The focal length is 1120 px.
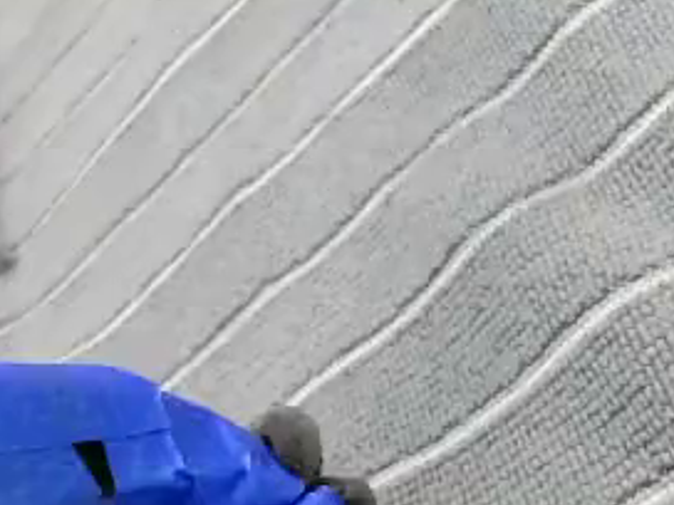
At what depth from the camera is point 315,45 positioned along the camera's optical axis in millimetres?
207

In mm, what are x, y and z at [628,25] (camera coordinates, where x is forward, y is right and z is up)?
(156, 40, 31)

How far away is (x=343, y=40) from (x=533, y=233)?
0.065 m

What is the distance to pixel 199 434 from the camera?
0.112m

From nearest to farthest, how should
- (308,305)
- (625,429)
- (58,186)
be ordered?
(625,429)
(308,305)
(58,186)

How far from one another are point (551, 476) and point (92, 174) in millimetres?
143

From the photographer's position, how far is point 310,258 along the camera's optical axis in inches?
7.32

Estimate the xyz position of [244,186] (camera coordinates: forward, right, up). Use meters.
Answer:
(0.208, -0.017, 0.012)

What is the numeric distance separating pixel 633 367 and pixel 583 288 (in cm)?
1.4

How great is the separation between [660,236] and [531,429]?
30 mm

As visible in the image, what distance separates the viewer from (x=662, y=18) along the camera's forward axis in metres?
0.153

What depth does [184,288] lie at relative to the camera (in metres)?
0.208

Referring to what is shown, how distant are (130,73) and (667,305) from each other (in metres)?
0.152

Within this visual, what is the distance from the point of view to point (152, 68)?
24.6cm

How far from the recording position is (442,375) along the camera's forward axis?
158 millimetres

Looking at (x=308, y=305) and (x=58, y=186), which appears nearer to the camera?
(x=308, y=305)

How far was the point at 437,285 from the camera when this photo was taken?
163mm

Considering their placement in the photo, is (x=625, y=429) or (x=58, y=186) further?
(x=58, y=186)

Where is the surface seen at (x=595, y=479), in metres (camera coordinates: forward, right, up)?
(0.134, 0.032, -0.028)

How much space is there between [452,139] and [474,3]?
24 millimetres

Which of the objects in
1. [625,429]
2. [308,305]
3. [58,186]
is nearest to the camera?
[625,429]

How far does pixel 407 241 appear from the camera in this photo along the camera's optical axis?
0.562 feet

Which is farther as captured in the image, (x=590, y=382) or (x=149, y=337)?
(x=149, y=337)
